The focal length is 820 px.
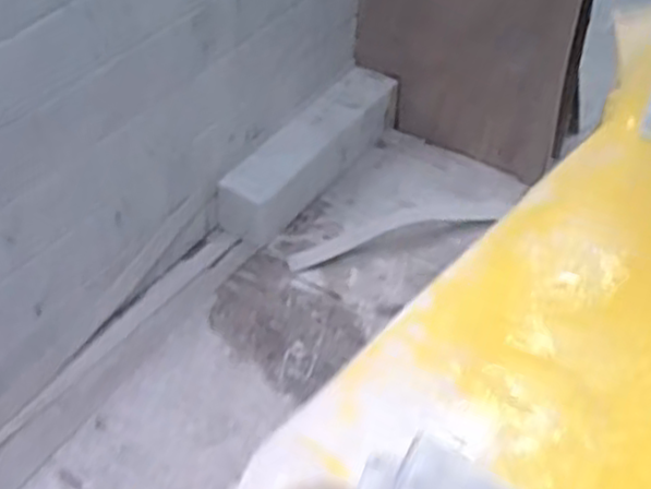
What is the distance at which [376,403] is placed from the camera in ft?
1.919

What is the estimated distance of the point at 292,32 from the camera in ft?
4.830

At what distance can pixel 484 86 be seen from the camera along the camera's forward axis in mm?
1508

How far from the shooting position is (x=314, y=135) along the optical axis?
1522 mm

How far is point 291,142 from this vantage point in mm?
1510

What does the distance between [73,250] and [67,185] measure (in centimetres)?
11.0

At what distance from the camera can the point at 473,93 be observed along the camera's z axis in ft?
5.008

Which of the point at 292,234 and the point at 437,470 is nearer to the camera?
the point at 437,470

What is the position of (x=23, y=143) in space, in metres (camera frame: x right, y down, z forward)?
(-0.407, -0.136, 1.104)

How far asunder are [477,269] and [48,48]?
700 millimetres

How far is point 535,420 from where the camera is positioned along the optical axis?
58.1 centimetres

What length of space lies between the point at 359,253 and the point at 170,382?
15.50 inches

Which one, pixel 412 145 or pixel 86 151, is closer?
pixel 86 151

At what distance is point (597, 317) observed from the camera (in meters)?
0.617

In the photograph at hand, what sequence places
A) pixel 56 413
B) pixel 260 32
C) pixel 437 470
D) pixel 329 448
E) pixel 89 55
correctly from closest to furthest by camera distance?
1. pixel 437 470
2. pixel 329 448
3. pixel 89 55
4. pixel 56 413
5. pixel 260 32

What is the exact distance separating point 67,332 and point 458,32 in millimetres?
868

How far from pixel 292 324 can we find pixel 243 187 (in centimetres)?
28.7

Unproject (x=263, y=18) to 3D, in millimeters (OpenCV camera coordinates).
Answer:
(-106, -385, 1395)

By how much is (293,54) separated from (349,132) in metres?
0.180

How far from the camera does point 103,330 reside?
1.332m

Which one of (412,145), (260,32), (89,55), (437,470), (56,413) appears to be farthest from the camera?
(412,145)

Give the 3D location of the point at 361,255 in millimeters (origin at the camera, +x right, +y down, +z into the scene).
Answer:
(63, 20, 1432)
